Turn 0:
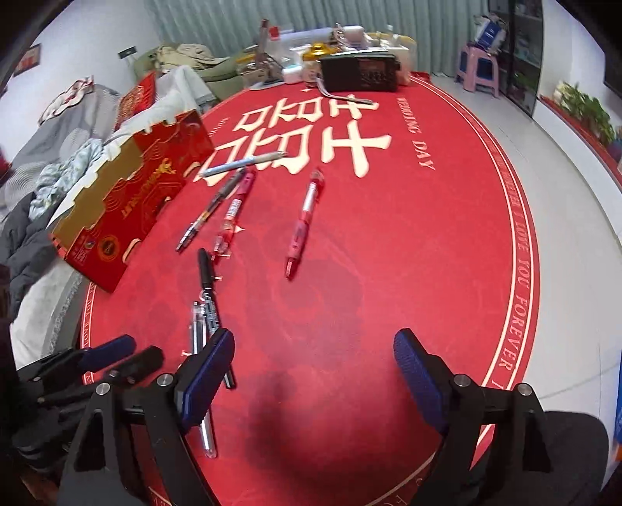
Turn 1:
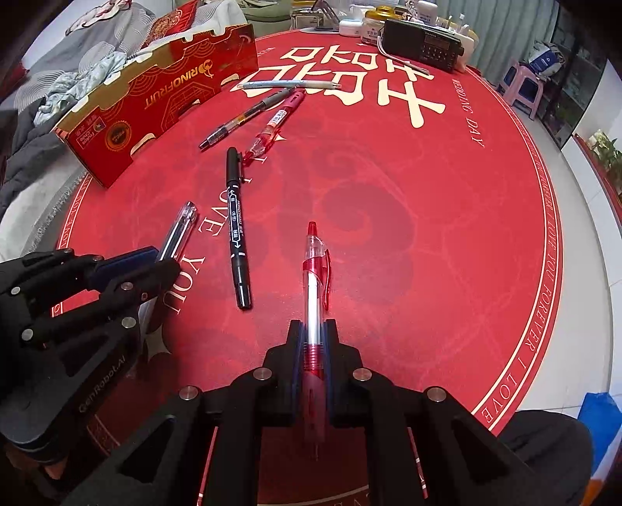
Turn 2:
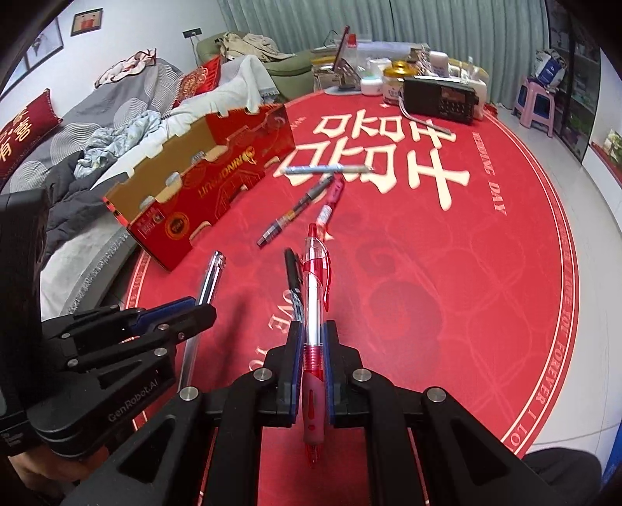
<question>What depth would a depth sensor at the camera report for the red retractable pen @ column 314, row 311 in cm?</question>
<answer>12.3 centimeters</answer>
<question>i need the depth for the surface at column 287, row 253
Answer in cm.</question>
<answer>23.9 centimeters</answer>
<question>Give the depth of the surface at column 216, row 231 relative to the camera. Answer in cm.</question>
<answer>29.7 centimeters</answer>
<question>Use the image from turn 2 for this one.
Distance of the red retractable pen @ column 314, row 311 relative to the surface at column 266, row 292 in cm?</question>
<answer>11.4 centimeters</answer>
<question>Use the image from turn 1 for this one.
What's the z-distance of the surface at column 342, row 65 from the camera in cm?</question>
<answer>28.5 centimeters</answer>
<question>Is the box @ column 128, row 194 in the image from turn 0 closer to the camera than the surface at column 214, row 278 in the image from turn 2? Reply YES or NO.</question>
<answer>NO</answer>
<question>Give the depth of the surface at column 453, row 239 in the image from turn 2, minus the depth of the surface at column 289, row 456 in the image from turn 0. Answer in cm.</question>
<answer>9.5 centimeters</answer>
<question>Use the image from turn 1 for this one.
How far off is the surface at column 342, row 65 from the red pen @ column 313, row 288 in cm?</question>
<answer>37.4 centimeters</answer>
